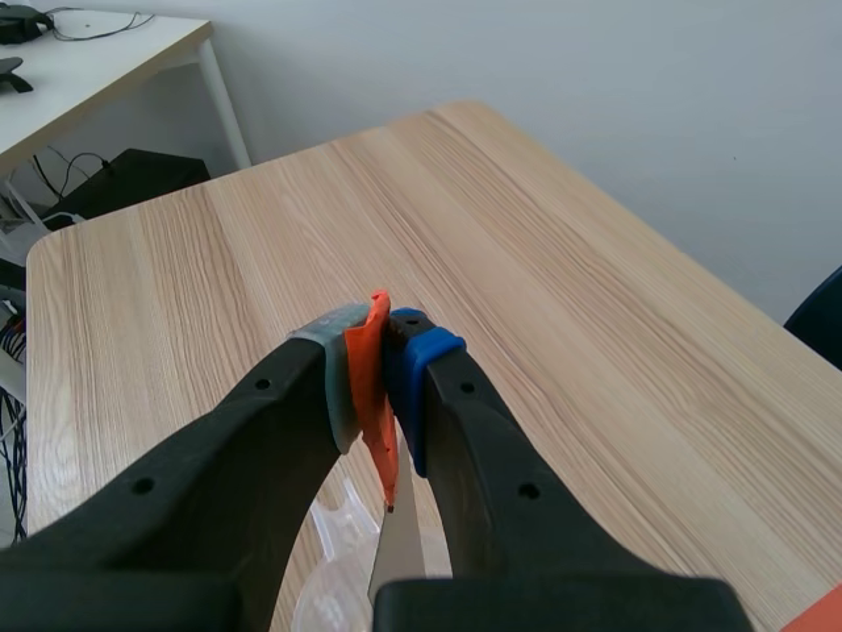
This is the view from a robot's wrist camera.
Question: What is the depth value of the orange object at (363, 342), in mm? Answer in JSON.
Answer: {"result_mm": 111}

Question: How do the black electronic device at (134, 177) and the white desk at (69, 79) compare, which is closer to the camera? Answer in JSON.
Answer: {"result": "white desk"}

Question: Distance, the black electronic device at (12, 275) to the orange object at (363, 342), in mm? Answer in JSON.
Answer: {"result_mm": 1053}

